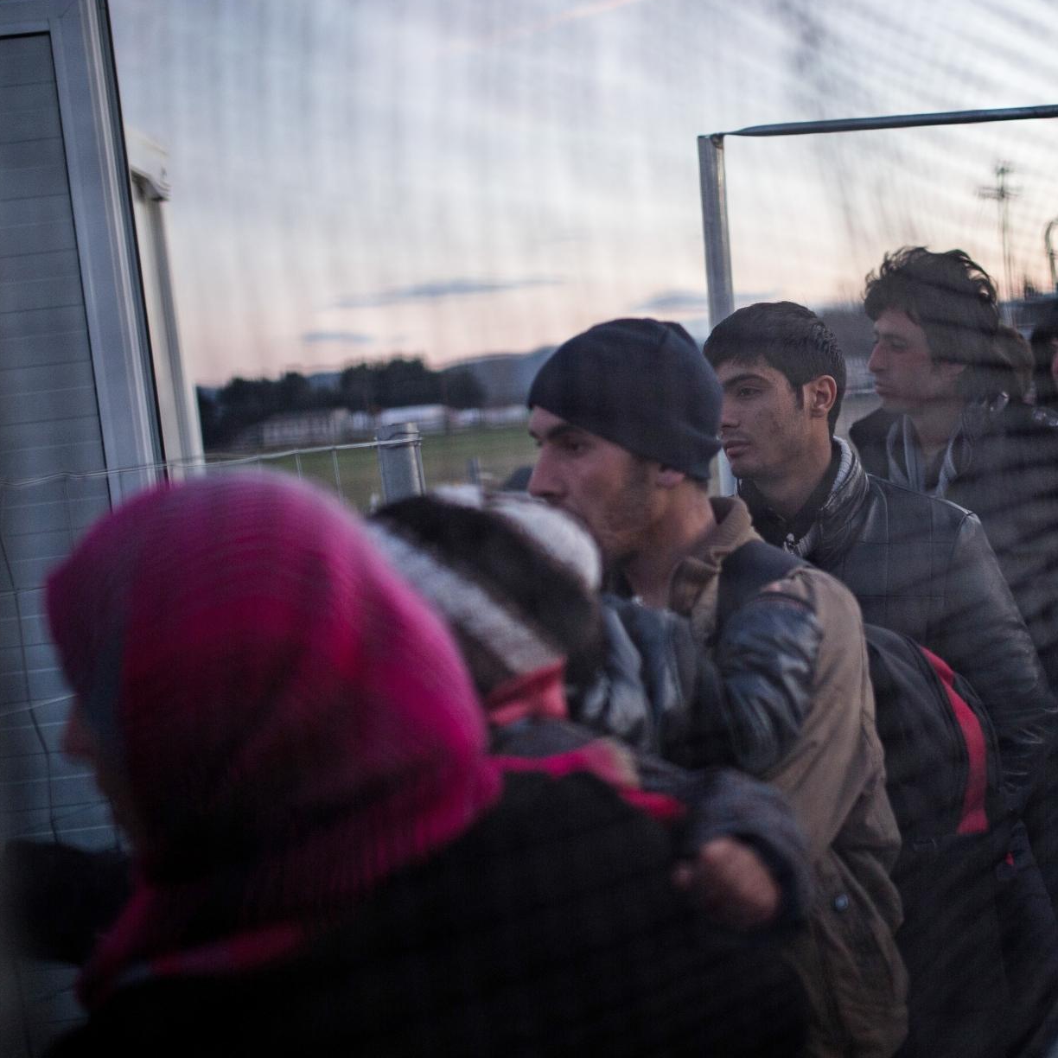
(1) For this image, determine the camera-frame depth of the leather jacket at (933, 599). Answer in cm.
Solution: Looks like 192.2 cm.
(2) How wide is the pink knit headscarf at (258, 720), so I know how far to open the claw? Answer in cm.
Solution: I'd put it at 28.6 cm.
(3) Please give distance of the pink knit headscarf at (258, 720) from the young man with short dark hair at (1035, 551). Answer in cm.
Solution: Approximately 130.4 cm.
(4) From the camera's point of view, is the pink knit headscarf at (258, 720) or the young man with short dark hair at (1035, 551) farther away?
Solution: It would be the young man with short dark hair.
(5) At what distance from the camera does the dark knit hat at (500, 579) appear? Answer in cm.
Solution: Close to 125.7 cm.
